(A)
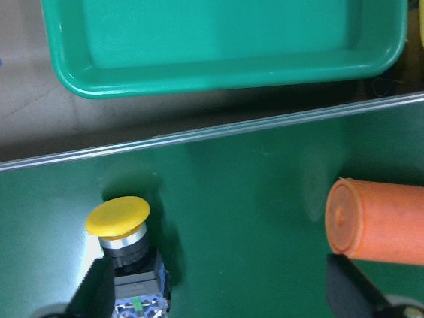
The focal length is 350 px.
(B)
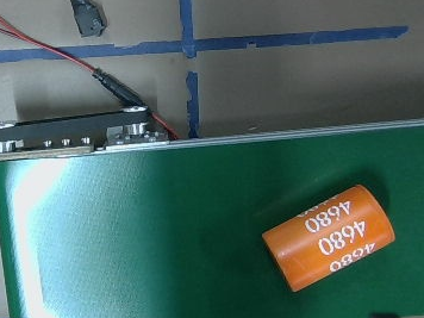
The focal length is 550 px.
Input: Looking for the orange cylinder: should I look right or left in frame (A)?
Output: Right.
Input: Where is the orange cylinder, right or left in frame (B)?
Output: Right.
